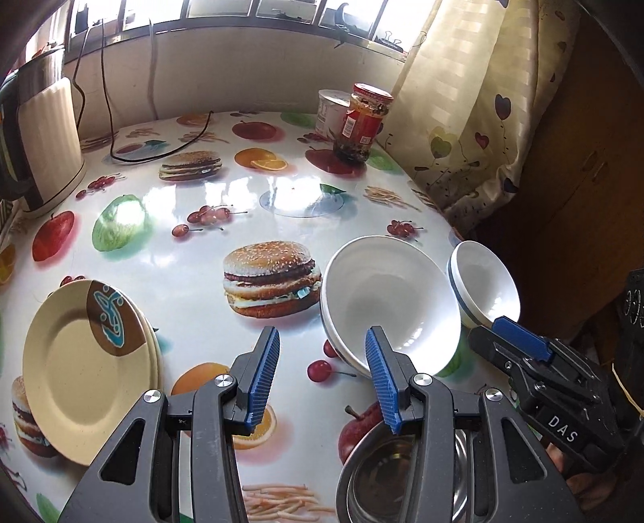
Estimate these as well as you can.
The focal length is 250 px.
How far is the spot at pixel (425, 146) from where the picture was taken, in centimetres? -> The range from the camera to the spot at pixel (425, 146) is 47.3 centimeters.
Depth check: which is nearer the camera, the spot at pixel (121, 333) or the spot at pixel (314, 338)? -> Comparing the spot at pixel (121, 333) and the spot at pixel (314, 338), the smaller distance from the camera belongs to the spot at pixel (121, 333).
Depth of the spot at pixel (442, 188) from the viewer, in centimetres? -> The spot at pixel (442, 188) appears at a camera distance of 52.0 centimeters.
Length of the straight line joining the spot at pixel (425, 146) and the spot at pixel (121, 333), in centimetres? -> The vector from the spot at pixel (425, 146) to the spot at pixel (121, 333) has a length of 60.7 centimeters.
